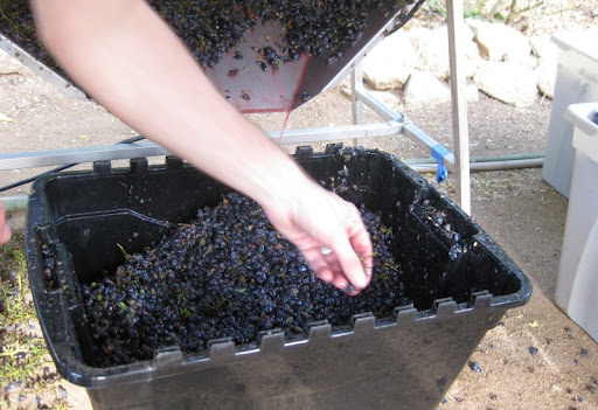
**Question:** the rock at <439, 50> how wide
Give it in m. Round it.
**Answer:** 0.25 meters.

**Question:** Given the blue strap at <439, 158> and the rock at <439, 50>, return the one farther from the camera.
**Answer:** The rock.

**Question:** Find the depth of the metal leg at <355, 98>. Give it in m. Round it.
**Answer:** 2.22 meters.

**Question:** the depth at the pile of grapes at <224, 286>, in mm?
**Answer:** 1598 millimeters.

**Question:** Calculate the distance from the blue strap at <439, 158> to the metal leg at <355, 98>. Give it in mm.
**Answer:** 421 millimeters.

